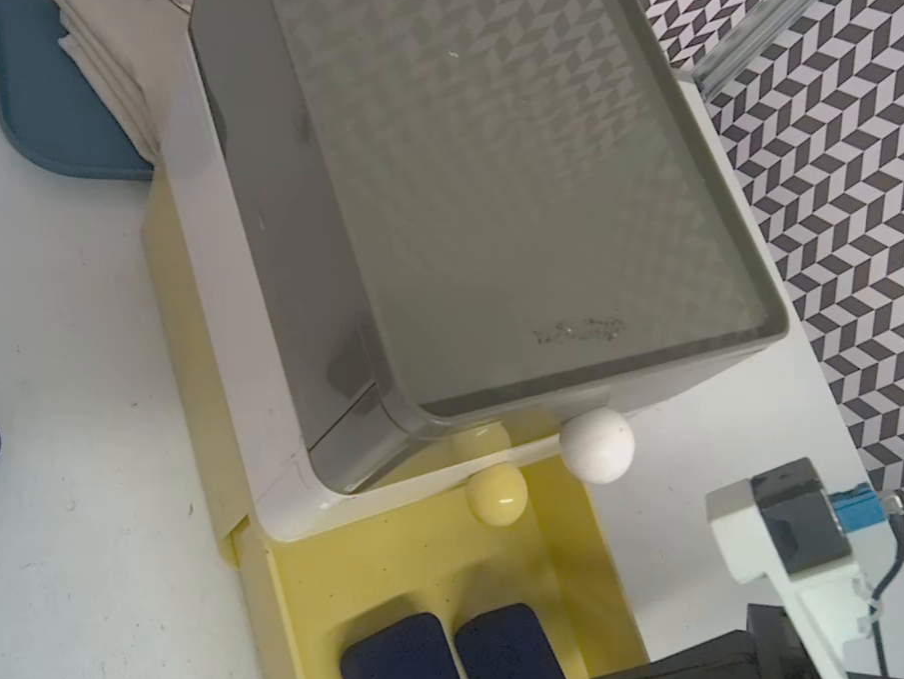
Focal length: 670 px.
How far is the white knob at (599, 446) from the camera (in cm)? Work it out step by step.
True size: about 2.8 cm
Endpoints: (563, 461), (632, 434)
Size in pixels = sqrt((632 - 563)^2 + (461 - 434)^2) = 74 px
Distance from the camera = focal length * true size / size in pixels = 670 * 2.8 / 74 = 25.4 cm
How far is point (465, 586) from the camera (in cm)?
40.9
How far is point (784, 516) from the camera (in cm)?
26.5
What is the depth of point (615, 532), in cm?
49.4
